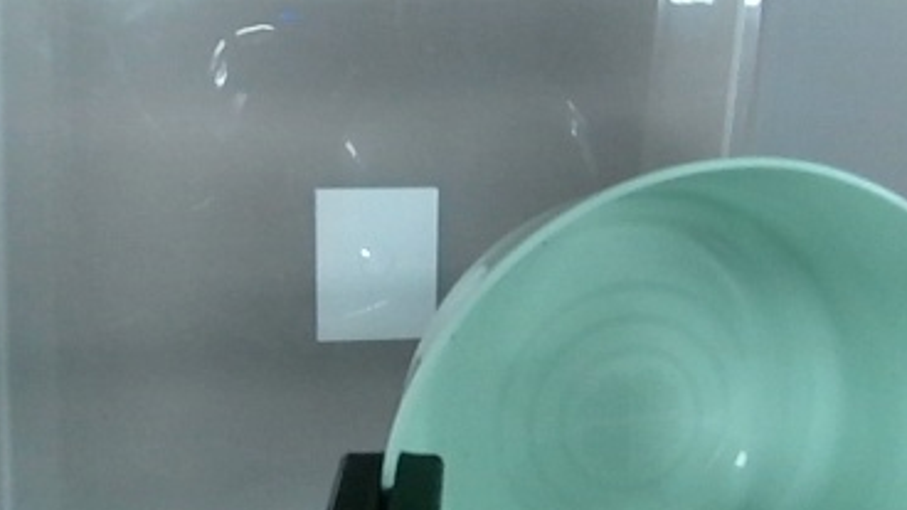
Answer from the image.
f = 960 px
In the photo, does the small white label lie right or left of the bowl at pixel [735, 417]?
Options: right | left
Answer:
left
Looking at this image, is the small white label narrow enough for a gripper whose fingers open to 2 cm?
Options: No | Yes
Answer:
No
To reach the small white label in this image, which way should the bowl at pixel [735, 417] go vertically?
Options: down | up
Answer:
up
